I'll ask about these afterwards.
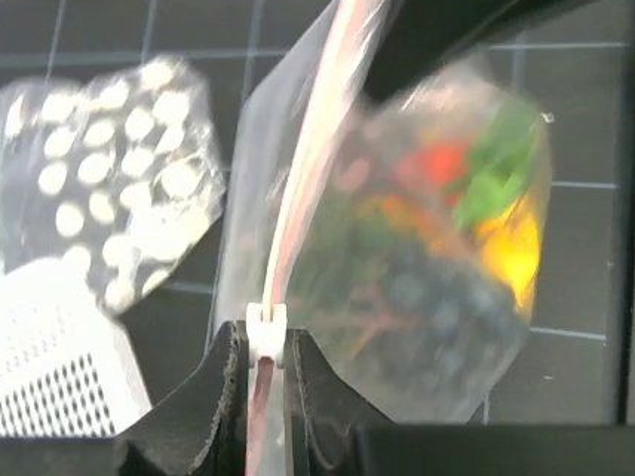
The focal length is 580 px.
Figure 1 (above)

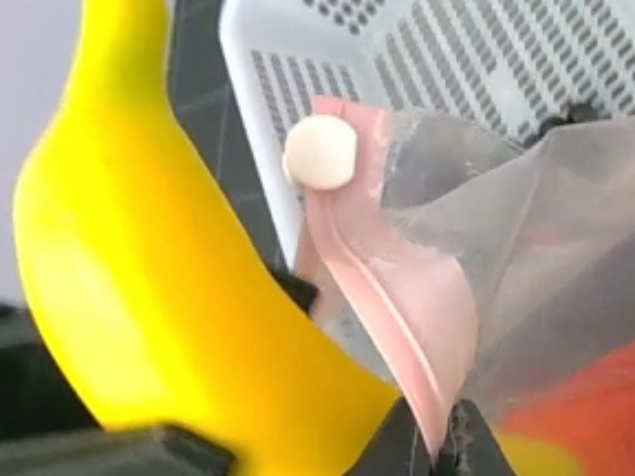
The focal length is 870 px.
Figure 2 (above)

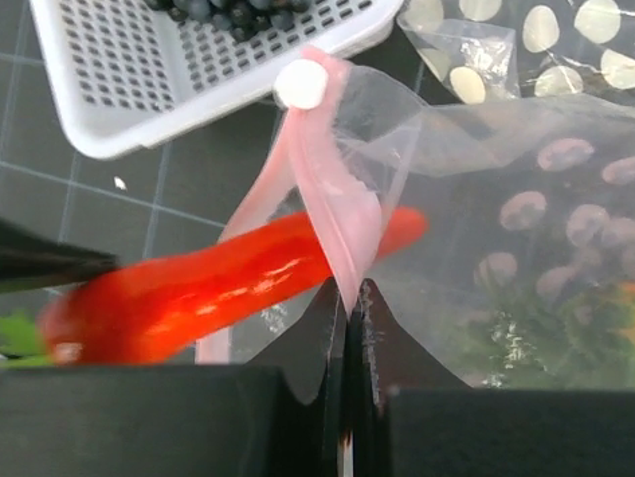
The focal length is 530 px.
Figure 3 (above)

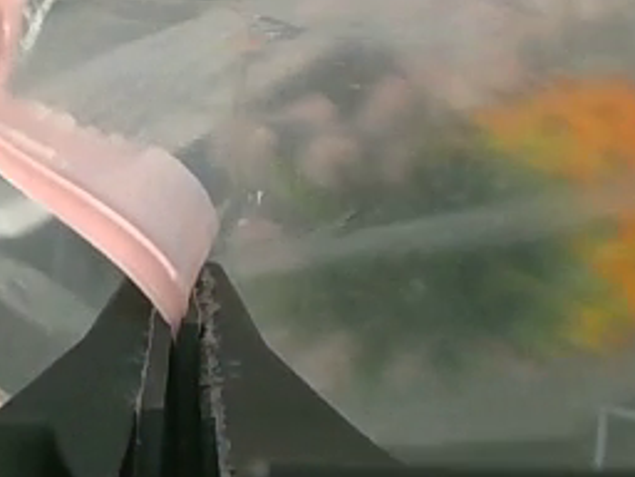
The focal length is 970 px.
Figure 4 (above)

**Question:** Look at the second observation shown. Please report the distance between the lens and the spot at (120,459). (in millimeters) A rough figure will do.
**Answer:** 135mm.

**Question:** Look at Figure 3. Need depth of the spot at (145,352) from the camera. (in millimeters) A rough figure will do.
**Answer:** 172mm.

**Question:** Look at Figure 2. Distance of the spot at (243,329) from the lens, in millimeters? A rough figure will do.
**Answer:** 136mm.

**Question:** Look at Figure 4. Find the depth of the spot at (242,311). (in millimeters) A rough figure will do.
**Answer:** 116mm.

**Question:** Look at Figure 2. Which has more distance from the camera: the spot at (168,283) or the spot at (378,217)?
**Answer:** The spot at (378,217).

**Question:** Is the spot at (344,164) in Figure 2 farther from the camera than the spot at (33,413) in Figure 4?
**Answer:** Yes.

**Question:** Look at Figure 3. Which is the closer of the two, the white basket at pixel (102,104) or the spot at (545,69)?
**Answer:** The spot at (545,69).

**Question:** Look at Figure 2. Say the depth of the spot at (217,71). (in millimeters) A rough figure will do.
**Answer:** 865mm.

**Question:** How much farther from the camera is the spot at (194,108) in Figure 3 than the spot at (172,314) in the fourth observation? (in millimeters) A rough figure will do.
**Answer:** 219mm.

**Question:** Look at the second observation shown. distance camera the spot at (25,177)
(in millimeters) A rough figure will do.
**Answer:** 145mm.

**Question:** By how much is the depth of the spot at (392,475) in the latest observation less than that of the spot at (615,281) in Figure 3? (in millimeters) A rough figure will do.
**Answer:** 244mm.

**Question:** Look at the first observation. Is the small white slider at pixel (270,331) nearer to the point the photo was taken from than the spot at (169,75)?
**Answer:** Yes.

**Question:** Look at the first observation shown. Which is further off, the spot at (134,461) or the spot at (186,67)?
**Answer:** The spot at (186,67).

